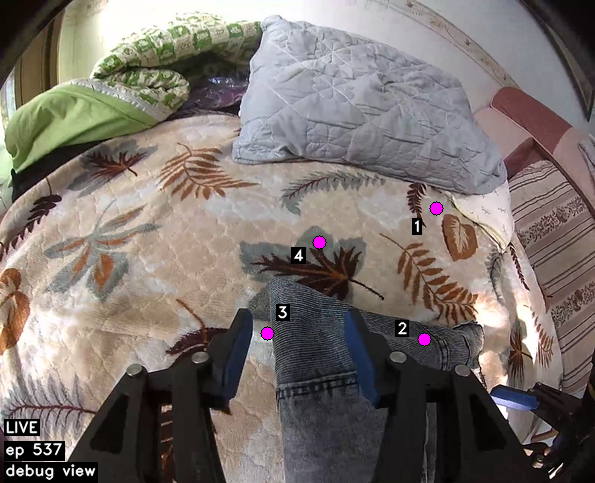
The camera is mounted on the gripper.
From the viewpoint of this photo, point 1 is 0.399 m away.
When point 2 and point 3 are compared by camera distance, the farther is point 3.
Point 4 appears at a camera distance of 0.267 m.
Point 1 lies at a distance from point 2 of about 0.355 m.
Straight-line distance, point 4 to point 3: 0.130 m.
